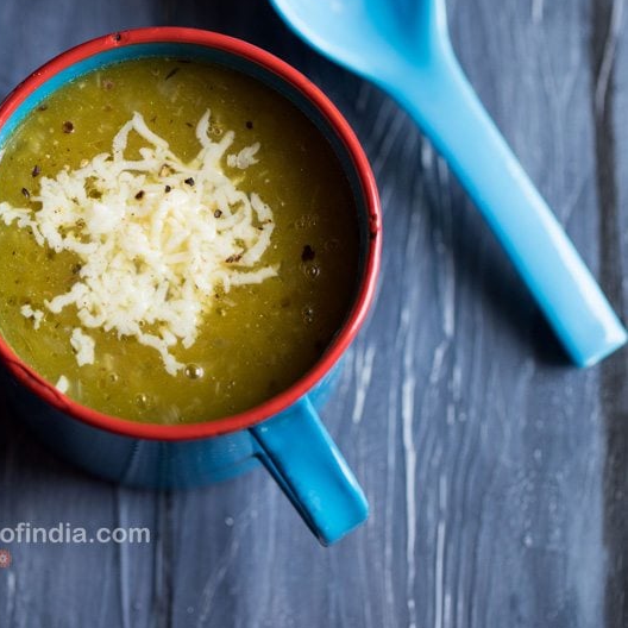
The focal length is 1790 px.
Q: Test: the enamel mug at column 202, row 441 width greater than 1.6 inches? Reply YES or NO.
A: YES
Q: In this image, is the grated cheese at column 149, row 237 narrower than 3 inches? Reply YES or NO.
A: YES
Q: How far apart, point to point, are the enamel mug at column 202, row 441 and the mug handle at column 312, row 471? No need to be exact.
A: 1 inch
